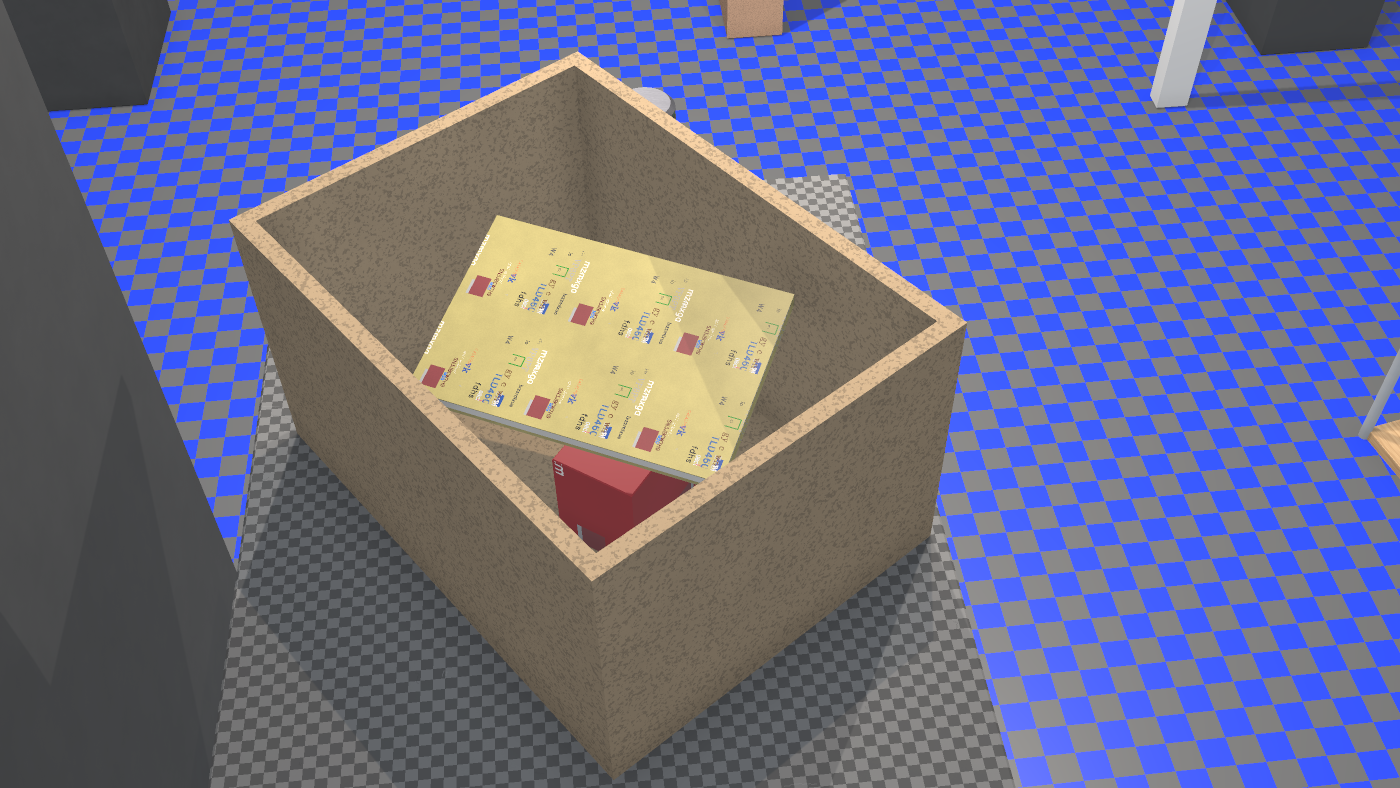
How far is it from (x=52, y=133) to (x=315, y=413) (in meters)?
0.400

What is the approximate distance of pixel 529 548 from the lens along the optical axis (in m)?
0.840

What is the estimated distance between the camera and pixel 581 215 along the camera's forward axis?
1.215m

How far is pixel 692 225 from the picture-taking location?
1094 millimetres

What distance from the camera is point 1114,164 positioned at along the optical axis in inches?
108.81

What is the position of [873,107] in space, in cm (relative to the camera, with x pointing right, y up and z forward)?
(34.4, 56.9, 289.4)

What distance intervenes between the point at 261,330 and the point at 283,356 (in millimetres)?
1487

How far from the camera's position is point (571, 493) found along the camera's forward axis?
3.390 ft

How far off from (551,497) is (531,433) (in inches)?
5.72

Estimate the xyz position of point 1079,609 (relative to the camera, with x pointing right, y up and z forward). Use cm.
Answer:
(54.1, -30.7, 207.8)

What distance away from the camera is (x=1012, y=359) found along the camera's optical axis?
241.6cm

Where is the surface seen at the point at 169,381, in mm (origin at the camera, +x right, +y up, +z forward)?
(-874, 21, 2401)

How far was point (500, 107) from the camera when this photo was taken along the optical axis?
1085 mm

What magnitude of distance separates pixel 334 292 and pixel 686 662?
0.391m

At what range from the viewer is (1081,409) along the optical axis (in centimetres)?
233.9

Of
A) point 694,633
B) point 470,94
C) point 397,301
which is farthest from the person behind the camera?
point 470,94

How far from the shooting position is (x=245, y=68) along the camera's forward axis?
300.7 centimetres

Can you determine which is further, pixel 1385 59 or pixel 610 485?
pixel 1385 59

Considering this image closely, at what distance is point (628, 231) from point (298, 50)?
6.926ft

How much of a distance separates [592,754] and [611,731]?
0.059m

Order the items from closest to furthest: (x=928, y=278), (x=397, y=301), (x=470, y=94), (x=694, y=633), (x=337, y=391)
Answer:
1. (x=694, y=633)
2. (x=337, y=391)
3. (x=397, y=301)
4. (x=928, y=278)
5. (x=470, y=94)

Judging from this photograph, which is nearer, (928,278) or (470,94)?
(928,278)

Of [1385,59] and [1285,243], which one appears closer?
[1285,243]
